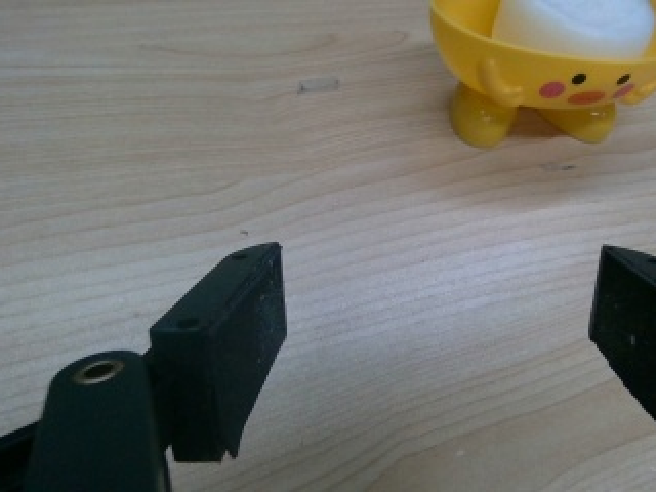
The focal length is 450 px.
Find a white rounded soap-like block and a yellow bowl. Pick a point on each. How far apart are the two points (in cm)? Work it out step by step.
White rounded soap-like block: pixel (579, 27), depth ~ 17.6 cm
Yellow bowl: pixel (511, 76), depth ~ 17.8 cm
Offset in the image plane ~ 3.2 cm
Depth offset = 17.8 - 17.6 = 0.2 cm
Distance = sqrt(offset in the image plane**2 + depth offset**2) = sqrt(3.2**2 + 0.2**2) = 3.2 cm
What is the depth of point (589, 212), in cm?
20.7
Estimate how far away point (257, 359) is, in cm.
8.2
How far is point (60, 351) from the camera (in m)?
0.140
